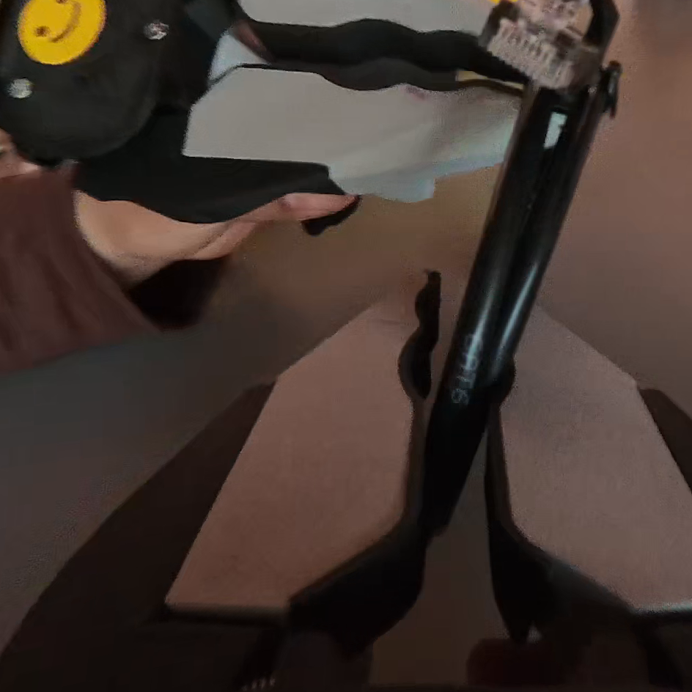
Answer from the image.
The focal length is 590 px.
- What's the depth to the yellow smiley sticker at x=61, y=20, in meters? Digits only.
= 0.177
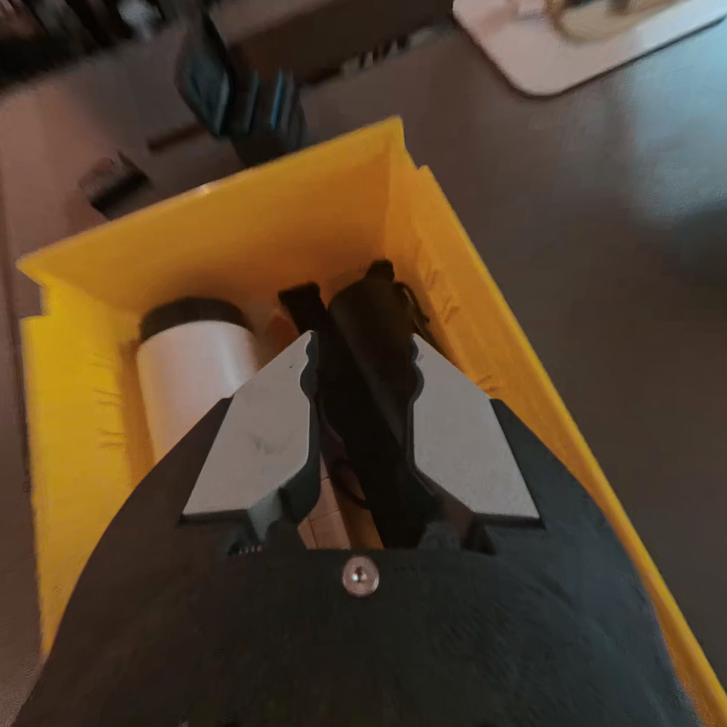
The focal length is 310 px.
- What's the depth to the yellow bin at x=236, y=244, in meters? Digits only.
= 0.191
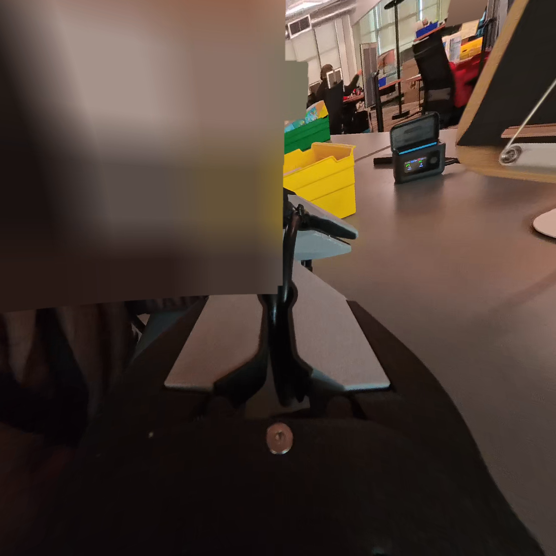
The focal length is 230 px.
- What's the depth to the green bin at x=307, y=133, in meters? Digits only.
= 1.108
